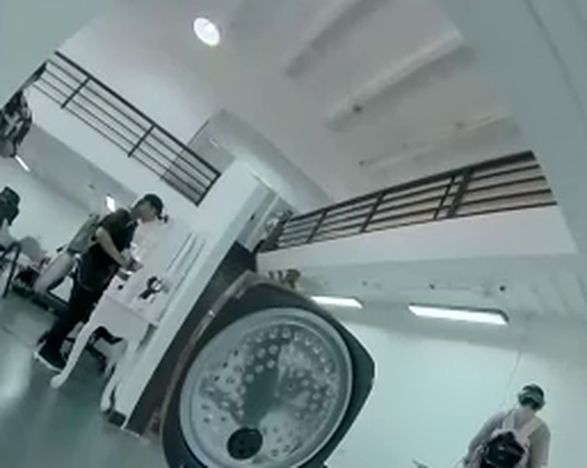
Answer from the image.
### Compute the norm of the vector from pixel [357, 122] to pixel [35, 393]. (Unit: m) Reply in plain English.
It comes to 7.31 metres.

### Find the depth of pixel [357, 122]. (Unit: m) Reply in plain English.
It's 7.52 metres away.

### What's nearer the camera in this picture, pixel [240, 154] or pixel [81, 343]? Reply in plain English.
Pixel [81, 343], by the look of it.

